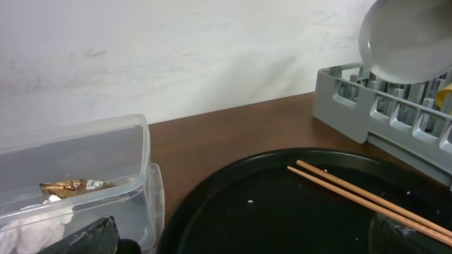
[request] left/right + up/down from the gripper axis to the white tissue located at (32, 232)
Use centimetres.
[reply] left 24.2; down 15.2
[request] remaining TCP advance to the white tissue located at (32, 232) (centimetres)? Just the number.
[reply] 14.1
